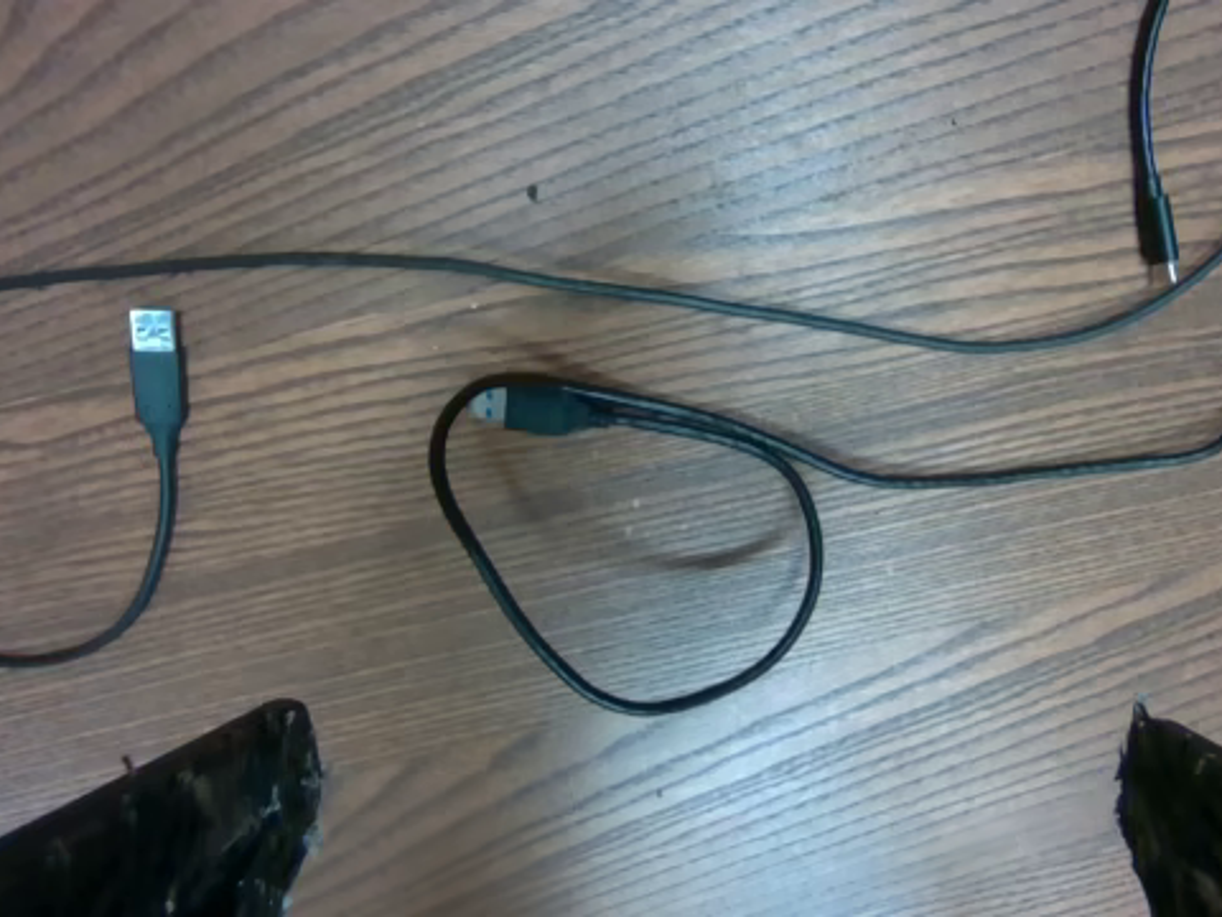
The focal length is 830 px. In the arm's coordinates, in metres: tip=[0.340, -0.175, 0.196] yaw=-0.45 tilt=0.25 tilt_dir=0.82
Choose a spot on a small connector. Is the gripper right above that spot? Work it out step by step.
Small connector: at (156, 355)
Spot straight below the gripper: (687, 430)
Error right in the image ~ -0.174 m
Error up in the image ~ 0.026 m
Image right, in the arm's axes = (cos(yaw), sin(yaw)) = (cos(-0.45), sin(-0.45)) = (0.900, -0.435)
Image up, in the arm's axes = (-sin(yaw), cos(yaw)) = (0.435, 0.900)
Move = error right * image right + error up * image up = -0.174 * (0.900, -0.435) + 0.026 * (0.435, 0.900) = (-0.145, 0.099) m
New position = tip + move = (0.340, -0.175) + (-0.145, 0.099) = (0.195, -0.076) m
Distance to move = sqrt((-0.145)**2 + 0.099**2) = 0.176 m
Lined up (within 0.02 m)? 0.176 >= 0.02, so no
